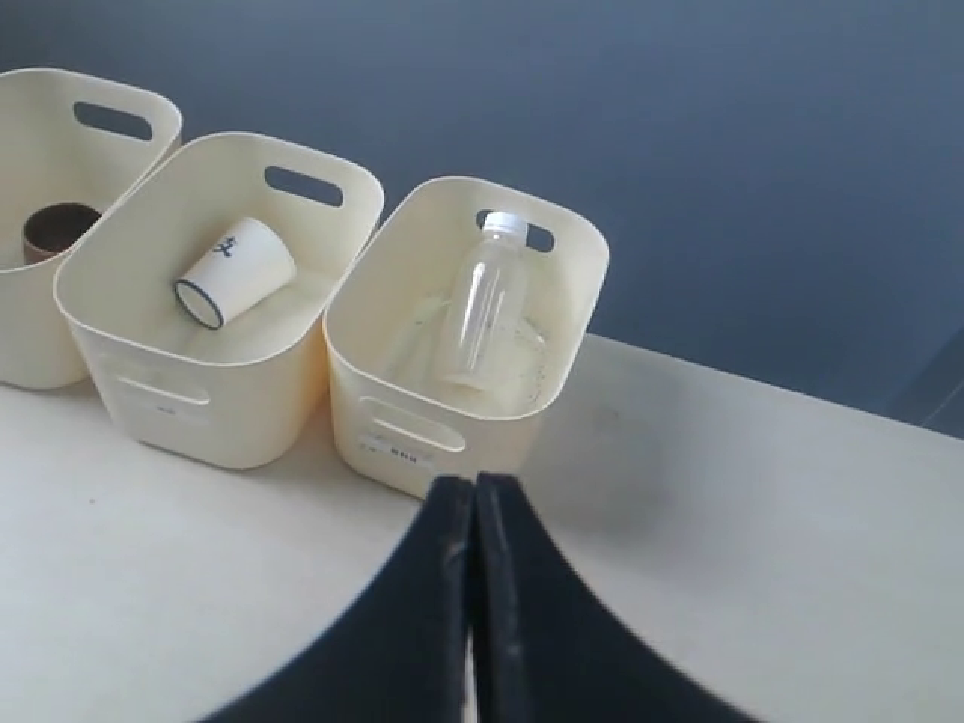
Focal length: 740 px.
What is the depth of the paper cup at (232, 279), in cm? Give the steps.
True size ≈ 10.1 cm
Opposite edges: (194, 316), (277, 237)
Apparent size = sqrt((277 - 194)^2 + (316 - 237)^2) = 115 px
Depth = focal length * true size / apparent size = 740 * 10.1 / 115 = 65.0 cm
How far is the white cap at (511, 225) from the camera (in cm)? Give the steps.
True size ≈ 3.7 cm
Opposite edges: (486, 219), (527, 229)
Apparent size = sqrt((527 - 486)^2 + (229 - 219)^2) = 42 px
Depth = focal length * true size / apparent size = 740 * 3.7 / 42 = 65.2 cm
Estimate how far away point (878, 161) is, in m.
0.87
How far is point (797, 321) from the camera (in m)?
1.06
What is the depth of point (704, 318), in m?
1.10
